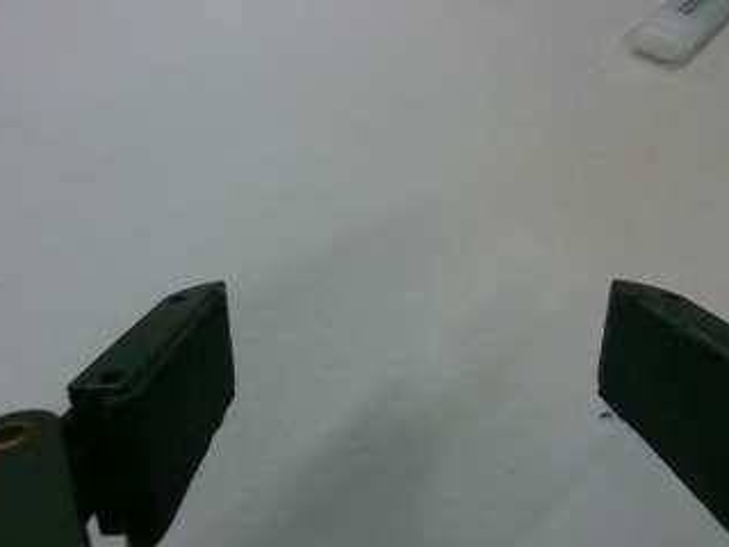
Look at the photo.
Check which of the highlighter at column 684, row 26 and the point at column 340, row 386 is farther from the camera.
The highlighter at column 684, row 26 sits farther back.

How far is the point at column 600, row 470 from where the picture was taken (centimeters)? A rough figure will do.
I'd estimate 13 centimeters.

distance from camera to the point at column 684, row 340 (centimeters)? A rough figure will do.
Close to 7 centimeters.

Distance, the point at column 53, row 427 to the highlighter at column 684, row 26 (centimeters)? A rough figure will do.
Around 29 centimeters.

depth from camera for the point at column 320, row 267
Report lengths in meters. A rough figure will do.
Estimated at 0.17 meters.

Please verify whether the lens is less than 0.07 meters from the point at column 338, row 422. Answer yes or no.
no

